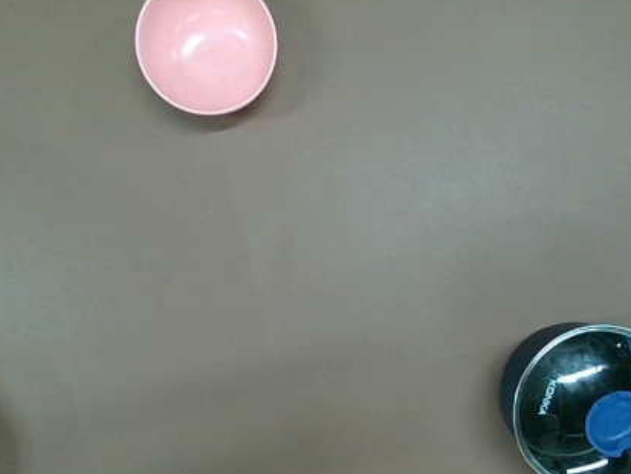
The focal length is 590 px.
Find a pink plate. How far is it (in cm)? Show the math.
Location: (207, 31)
Edge pixels: (135, 42), (277, 42)
Apparent size = 277 - 135 = 142 px
True size ~ 14.1 cm
Depth = focal length * true size / apparent size = 590 * 14.1 / 142 = 58.6 cm
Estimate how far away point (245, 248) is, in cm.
63.8
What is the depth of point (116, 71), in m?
0.615
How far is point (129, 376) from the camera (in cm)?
65.1
